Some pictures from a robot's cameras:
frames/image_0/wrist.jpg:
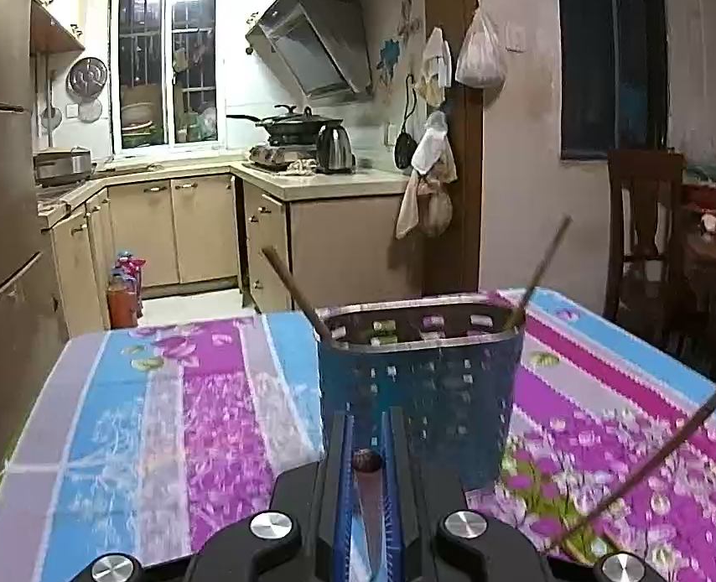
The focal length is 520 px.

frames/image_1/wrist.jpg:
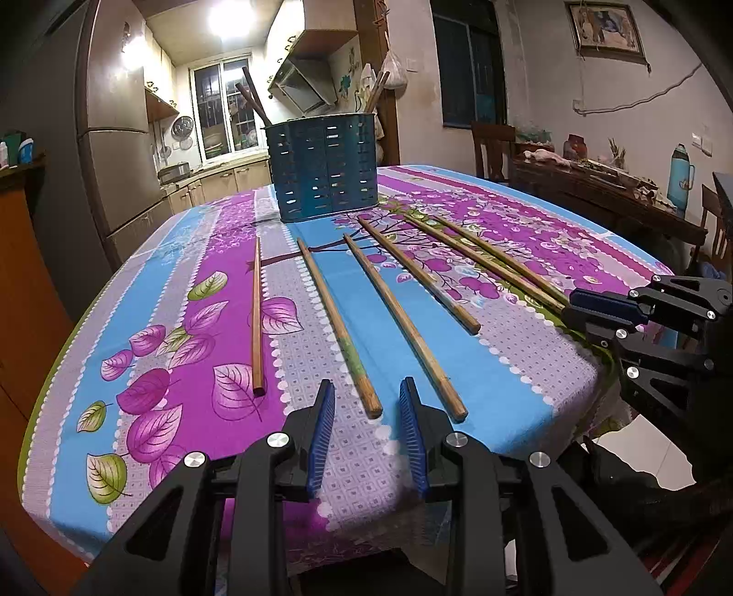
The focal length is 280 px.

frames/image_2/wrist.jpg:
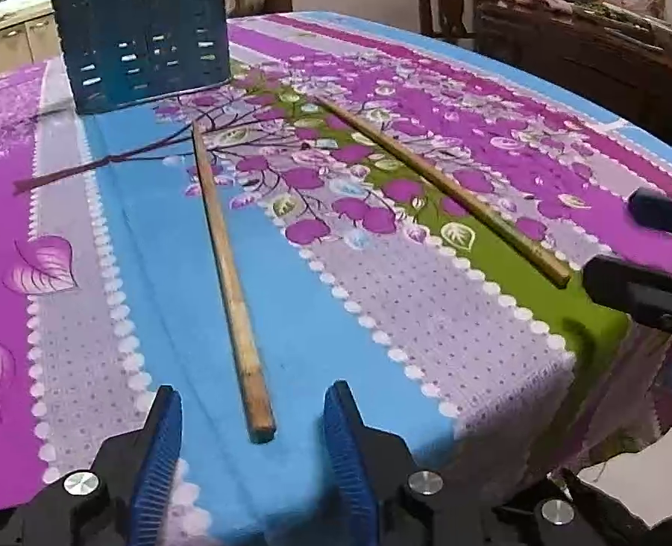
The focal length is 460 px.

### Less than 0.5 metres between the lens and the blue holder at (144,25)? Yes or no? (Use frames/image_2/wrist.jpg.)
yes

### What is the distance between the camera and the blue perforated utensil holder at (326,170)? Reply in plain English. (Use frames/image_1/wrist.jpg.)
I'd estimate 0.34 metres.

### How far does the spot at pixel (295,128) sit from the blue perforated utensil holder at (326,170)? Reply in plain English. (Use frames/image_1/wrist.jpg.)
It comes to 0.07 metres.

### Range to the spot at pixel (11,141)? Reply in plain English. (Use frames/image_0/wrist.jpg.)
Close to 0.90 metres.

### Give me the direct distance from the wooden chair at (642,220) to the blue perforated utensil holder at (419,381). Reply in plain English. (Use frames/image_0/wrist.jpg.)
I'd say 1.96 metres.

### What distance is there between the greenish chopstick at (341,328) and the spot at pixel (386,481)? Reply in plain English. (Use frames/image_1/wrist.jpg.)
It comes to 0.10 metres.

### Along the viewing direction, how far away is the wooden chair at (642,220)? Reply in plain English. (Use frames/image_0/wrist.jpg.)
That's 1.90 metres.

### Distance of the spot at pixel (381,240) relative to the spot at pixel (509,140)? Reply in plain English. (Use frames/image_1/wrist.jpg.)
They're about 2.13 metres apart.

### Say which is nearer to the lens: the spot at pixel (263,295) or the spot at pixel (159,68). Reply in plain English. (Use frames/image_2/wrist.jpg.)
The spot at pixel (263,295) is nearer the lens.

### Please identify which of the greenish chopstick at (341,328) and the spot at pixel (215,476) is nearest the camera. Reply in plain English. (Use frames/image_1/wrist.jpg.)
The spot at pixel (215,476) is in front.

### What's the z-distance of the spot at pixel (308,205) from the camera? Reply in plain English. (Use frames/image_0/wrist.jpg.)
Close to 1.75 metres.

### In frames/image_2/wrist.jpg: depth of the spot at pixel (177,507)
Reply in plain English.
Estimated at 0.10 metres.

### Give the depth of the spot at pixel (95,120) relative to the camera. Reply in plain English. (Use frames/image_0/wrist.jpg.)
I'd estimate 2.98 metres.

